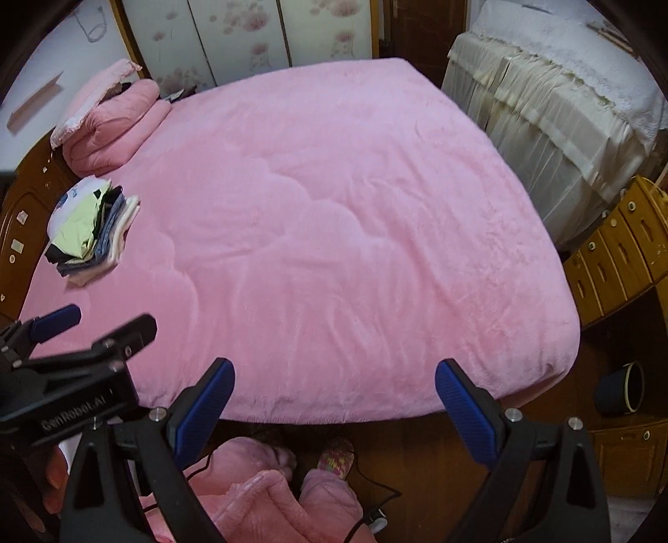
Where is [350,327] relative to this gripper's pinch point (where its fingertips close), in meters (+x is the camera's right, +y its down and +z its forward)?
(0.025, 0.027, 0.305)

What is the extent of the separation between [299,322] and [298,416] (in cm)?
17.0

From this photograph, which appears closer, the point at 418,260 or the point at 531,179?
the point at 418,260

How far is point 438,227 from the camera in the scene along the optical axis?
499mm

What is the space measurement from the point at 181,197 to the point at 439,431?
119.7cm

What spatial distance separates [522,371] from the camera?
380 millimetres

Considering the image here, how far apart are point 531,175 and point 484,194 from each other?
794mm

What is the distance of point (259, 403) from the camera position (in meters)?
0.41

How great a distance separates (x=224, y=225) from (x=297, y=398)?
429 millimetres

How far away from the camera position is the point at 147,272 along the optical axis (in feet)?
1.80

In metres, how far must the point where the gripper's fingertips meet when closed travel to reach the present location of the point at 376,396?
0.32

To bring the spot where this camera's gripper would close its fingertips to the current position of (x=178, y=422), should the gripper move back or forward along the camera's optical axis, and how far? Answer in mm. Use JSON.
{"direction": "back", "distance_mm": 57}

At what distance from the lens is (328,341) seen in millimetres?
429

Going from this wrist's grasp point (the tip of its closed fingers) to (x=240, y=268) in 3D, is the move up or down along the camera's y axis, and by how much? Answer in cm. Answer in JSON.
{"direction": "up", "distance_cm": 8.0}

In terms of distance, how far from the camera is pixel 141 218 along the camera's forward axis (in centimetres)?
65.1

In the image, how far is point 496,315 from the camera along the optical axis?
0.41m

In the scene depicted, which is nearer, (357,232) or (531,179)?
(357,232)

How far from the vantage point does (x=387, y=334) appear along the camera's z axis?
0.42 metres

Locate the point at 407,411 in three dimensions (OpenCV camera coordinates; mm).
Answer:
(127, 214, 405)

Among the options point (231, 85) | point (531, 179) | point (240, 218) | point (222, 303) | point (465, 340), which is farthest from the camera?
point (231, 85)

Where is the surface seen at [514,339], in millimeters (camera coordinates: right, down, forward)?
(333, 93, 388)

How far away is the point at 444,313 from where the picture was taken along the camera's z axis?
0.42 metres

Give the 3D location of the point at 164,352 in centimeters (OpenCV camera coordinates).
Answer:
(-36.6, 13.5, 45.5)

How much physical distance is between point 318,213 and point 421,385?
407mm

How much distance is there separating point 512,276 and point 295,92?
1103 millimetres

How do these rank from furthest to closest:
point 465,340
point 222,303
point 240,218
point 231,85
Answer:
point 231,85, point 240,218, point 222,303, point 465,340

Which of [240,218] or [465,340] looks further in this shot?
[240,218]
